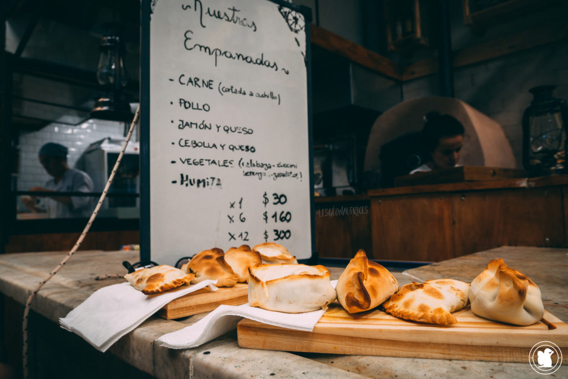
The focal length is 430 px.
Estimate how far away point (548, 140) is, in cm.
162.4
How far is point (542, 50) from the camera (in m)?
2.340
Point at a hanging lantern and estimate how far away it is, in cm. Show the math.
Position in the image: (112, 78)
Edges: (111, 23), (113, 119)
Apparent size = √((113 − 111)² + (119 − 23)²) = 96 px
Actual size ≈ 34.7 cm
Distance = focal length × actual size / apparent size = 430 × 34.7 / 96 = 155.4 cm
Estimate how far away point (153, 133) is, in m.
0.810
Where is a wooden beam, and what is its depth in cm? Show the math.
Position in the image: (355, 52)
Edges: (312, 31), (401, 75)
Apparent size = √((401 − 312)² + (75 − 31)²) = 99 px
Actual size ≈ 56.9 cm
Distance = focal length × actual size / apparent size = 430 × 56.9 / 99 = 247.1 cm
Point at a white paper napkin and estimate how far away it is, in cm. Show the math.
Position in the image: (231, 321)
Edges: (156, 339), (323, 311)
Apparent size = √((323 − 156)² + (339 − 311)²) = 169 px
Actual size ≈ 21.3 cm
Distance = focal length × actual size / apparent size = 430 × 21.3 / 169 = 54.2 cm
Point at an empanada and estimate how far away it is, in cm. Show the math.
Position in the image: (429, 302)
Edges: (383, 306), (467, 296)
Apparent size = √((467 − 383)² + (306 − 296)²) = 85 px
Actual size ≈ 10.4 cm
Distance = focal length × actual size / apparent size = 430 × 10.4 / 85 = 52.6 cm
